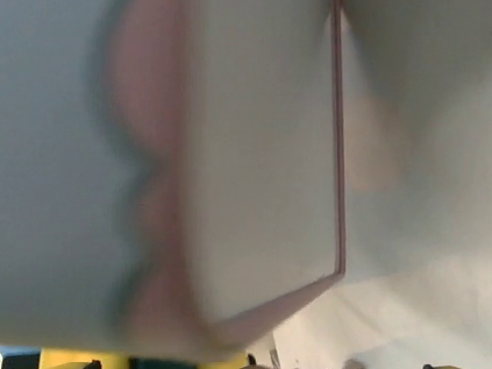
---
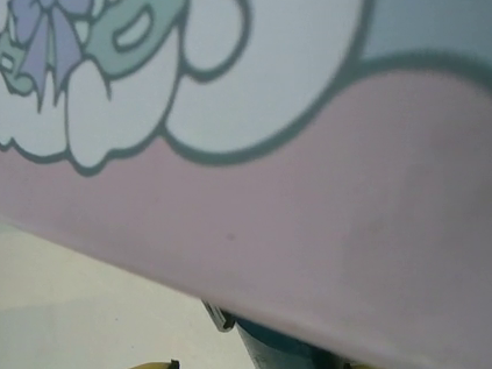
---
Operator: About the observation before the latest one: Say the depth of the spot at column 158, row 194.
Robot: approx. 6 cm
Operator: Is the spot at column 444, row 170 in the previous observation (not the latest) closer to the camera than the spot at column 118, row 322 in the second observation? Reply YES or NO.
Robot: YES
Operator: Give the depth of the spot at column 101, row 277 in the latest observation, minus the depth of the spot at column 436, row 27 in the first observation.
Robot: 5 cm
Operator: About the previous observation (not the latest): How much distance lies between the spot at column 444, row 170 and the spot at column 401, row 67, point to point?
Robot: approx. 4 cm
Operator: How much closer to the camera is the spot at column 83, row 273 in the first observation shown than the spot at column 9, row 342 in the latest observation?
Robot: 19 cm
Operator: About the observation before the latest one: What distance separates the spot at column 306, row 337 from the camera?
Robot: approx. 43 cm
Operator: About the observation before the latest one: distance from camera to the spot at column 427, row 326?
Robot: approx. 18 cm
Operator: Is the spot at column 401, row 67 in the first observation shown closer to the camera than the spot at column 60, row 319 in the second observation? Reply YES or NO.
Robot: YES
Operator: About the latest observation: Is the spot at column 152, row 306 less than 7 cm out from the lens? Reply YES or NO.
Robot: NO
